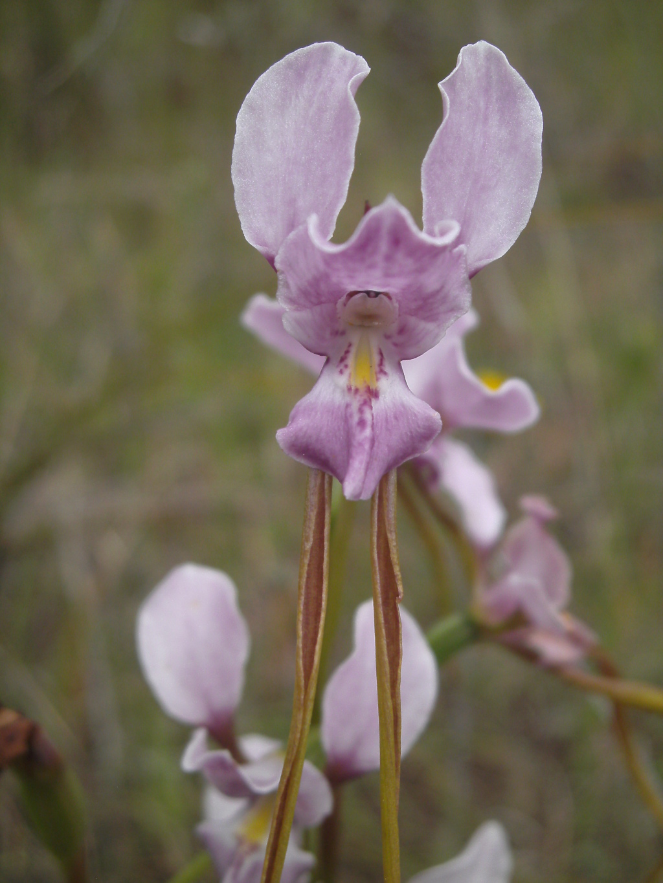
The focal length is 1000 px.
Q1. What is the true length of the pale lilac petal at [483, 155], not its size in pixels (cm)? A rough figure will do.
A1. 2

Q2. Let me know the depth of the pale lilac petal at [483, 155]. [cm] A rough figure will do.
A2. 8

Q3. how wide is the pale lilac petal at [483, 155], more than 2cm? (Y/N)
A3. N.

